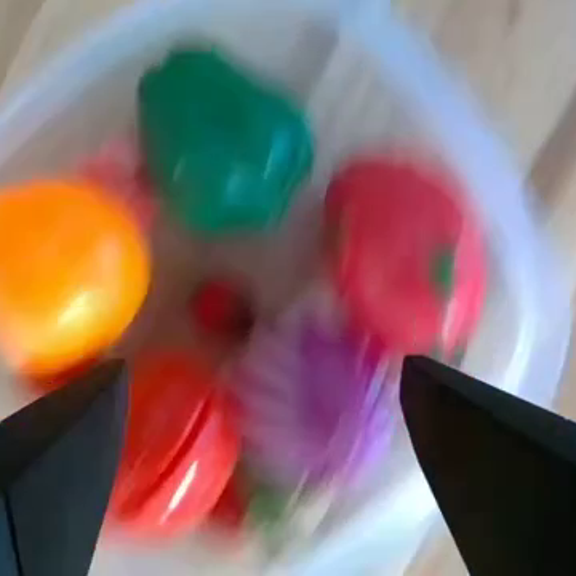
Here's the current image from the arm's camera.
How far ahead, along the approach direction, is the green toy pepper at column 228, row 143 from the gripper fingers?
Approximately 5.0 cm.

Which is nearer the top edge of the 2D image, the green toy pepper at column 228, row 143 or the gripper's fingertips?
The green toy pepper at column 228, row 143.

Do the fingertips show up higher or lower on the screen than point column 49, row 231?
Lower.

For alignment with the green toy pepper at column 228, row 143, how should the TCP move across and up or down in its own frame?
Left 0.9 cm and up 4.3 cm.

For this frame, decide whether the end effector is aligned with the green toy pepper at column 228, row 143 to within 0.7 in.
No.

